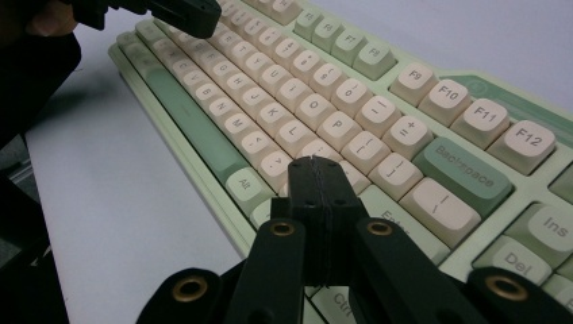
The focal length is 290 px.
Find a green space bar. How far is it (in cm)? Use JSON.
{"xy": [223, 158], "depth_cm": 15.9}
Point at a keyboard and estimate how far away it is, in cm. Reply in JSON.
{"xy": [261, 96], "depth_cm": 17.5}
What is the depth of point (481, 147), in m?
0.133
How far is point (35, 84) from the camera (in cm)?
22.4
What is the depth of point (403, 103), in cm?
15.4
